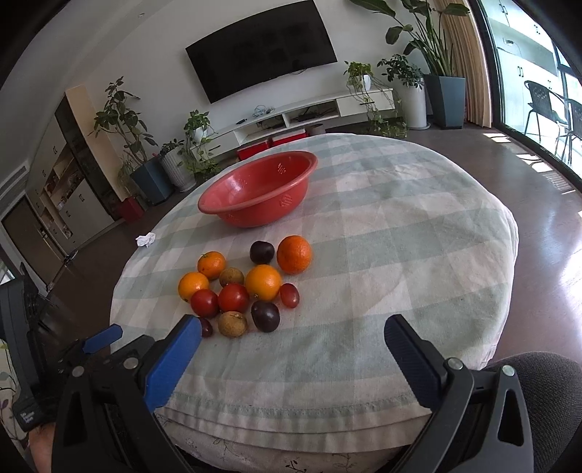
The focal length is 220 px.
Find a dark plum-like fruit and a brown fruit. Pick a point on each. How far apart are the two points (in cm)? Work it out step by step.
Dark plum-like fruit: pixel (265, 312), depth ≈ 19.0 cm
Brown fruit: pixel (233, 324), depth ≈ 19.4 cm
Gap across the image ≈ 3.4 cm
Depth gap = 19.4 - 19.0 = 0.4 cm
Straight-line distance = √(gap across the image² + depth gap²) = √(3.4² + 0.4²) = 3.4 cm
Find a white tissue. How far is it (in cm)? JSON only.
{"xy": [146, 240], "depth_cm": 42.1}
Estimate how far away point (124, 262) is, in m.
1.684
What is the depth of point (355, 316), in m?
0.181
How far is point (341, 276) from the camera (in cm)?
21.9
